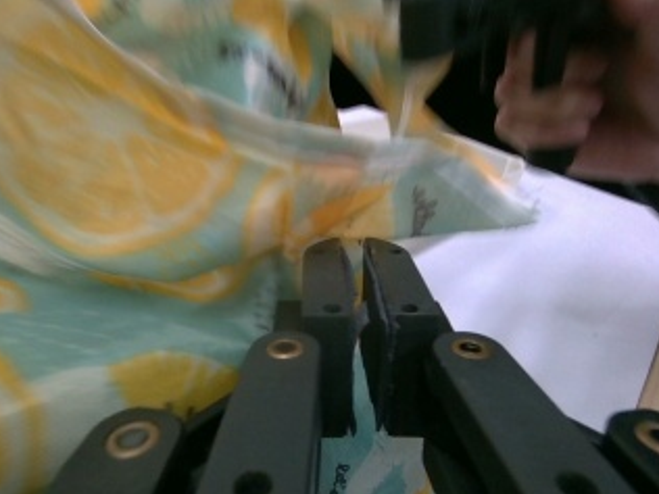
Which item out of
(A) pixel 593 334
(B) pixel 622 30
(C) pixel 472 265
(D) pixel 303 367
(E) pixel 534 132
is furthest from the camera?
(C) pixel 472 265

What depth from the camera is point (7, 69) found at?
0.299 ft

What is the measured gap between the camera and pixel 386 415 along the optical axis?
81 mm

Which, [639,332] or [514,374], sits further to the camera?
[639,332]

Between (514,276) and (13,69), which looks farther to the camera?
(514,276)

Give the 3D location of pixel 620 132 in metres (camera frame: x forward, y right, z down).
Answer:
(0.240, 0.151, -0.060)

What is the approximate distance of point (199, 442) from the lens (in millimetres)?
62

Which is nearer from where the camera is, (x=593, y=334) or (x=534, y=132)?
(x=534, y=132)

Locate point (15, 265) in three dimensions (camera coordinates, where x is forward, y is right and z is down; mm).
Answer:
(95, -69, 4)

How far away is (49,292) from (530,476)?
0.096 meters

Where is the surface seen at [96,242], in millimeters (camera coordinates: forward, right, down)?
(98, -52, -1)

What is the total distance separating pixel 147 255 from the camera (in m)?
0.101

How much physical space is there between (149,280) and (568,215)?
0.488 metres

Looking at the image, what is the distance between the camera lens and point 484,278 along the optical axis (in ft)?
1.226

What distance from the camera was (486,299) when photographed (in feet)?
1.147

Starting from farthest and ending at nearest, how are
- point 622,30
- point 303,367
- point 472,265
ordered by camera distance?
point 472,265, point 622,30, point 303,367

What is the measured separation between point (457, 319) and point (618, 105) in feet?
0.534

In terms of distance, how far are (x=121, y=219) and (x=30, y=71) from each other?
0.118 feet

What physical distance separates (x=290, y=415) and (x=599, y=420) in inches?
10.94

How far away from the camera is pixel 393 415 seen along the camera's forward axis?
8.0cm

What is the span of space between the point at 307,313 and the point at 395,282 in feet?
0.068

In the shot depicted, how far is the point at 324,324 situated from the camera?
0.078 metres

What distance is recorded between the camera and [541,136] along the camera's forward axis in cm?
23.2
